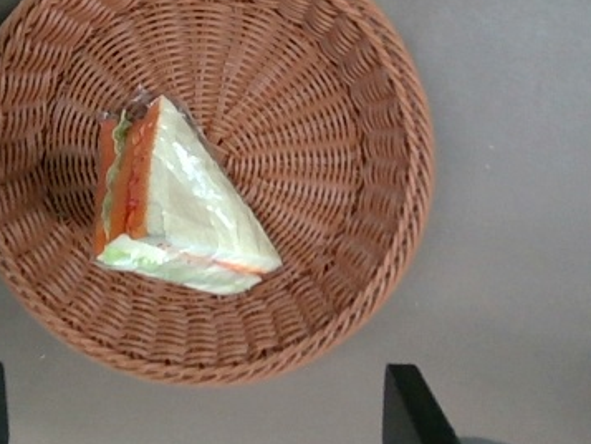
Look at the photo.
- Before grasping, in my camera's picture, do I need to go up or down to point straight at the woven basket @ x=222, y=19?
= up
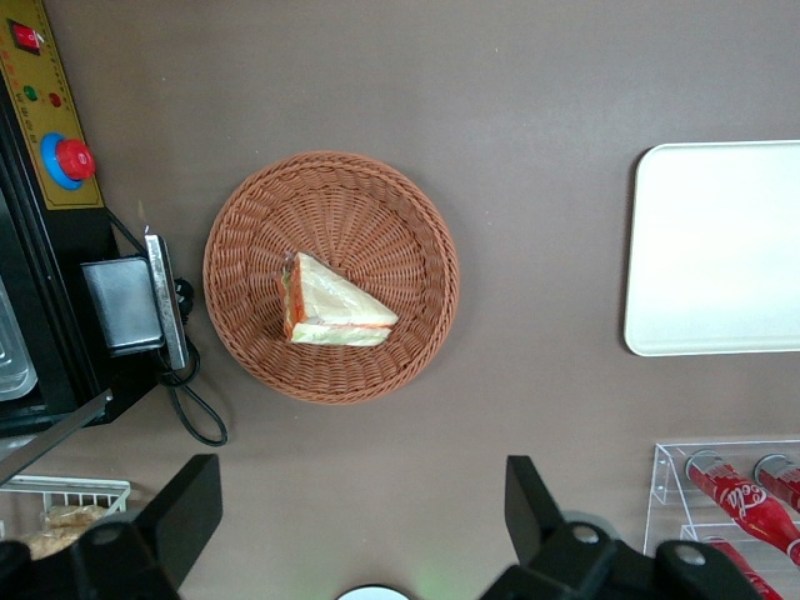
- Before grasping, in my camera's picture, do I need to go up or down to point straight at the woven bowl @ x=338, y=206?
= up
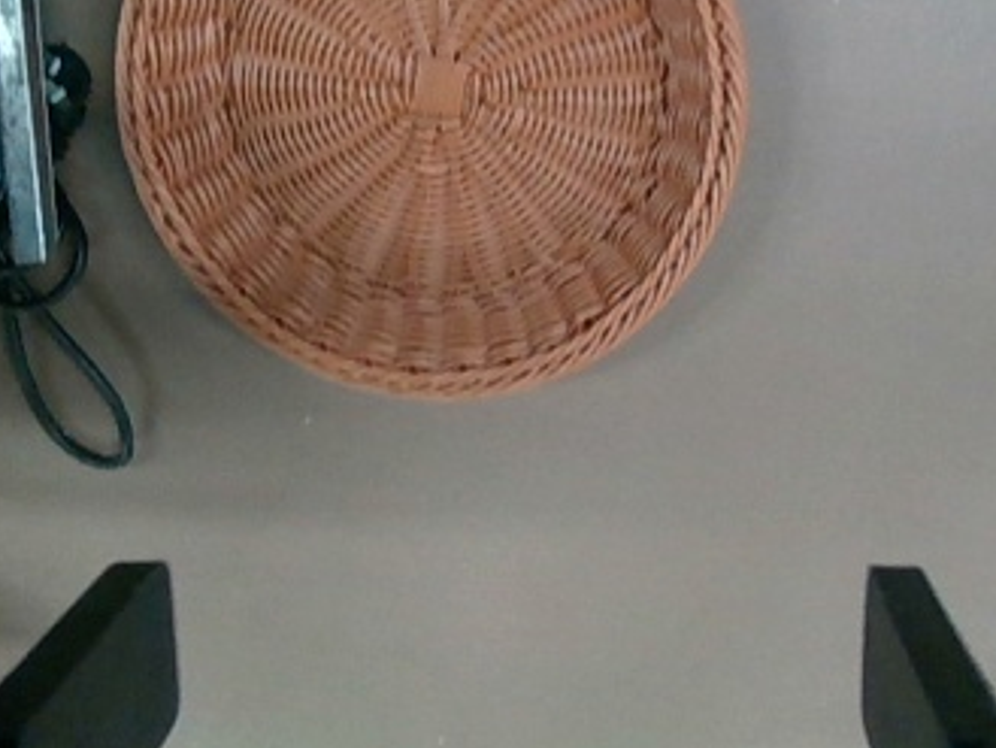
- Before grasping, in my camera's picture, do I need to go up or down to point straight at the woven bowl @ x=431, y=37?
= up
